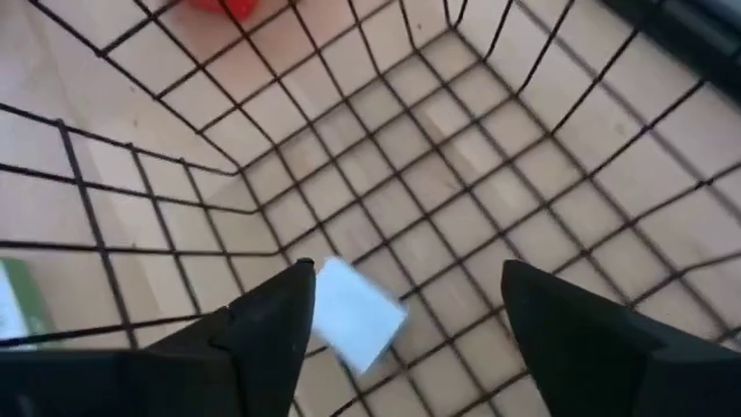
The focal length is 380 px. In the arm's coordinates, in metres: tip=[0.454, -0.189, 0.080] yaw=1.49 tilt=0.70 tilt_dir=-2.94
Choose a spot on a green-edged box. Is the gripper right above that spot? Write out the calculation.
Green-edged box: pixel (24, 313)
Going straight down, the gripper lands at: (431, 296)
Gap right in the picture ≈ -0.235 m
Gap up in the picture ≈ -0.009 m
Picture right, in the arm's axes = (cos(yaw), sin(yaw)) = (cos(1.49), sin(1.49)) = (0.081, 0.997)
Picture up, in the arm's axes = (-sin(yaw), cos(yaw)) = (-0.997, 0.081)
Move = gap right × picture right + gap up × picture up = -0.235 × (0.081, 0.997) + (-0.009) × (-0.997, 0.081) = (-0.010, -0.235) m
Goal = tip + move = (0.454, -0.189) + (-0.010, -0.235) = (0.444, -0.424) m
Length of the move = √((-0.010)² + (-0.235)²) = 0.235 m
Lined up (within 0.02 m)? 0.235 ≥ 0.02, so no
